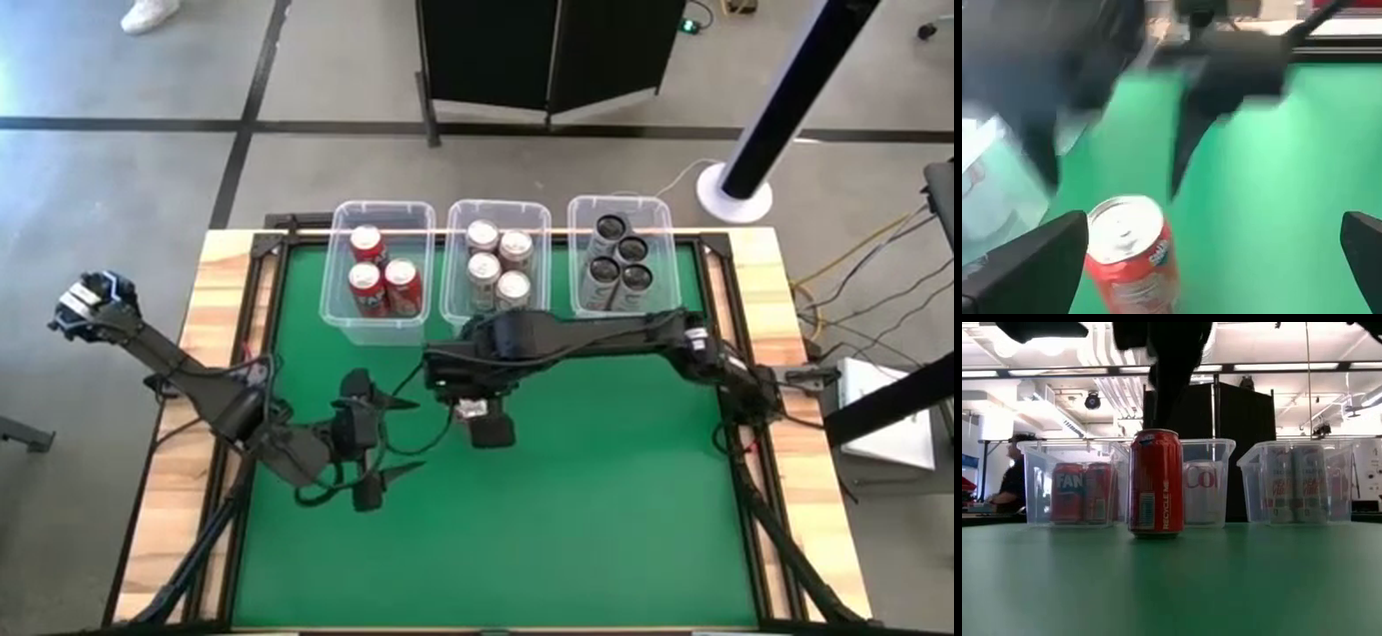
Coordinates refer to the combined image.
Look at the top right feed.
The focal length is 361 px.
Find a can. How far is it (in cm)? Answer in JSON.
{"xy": [1134, 265], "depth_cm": 22.4}
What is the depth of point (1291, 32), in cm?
59.6
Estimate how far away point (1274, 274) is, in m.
0.333
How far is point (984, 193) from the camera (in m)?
0.318
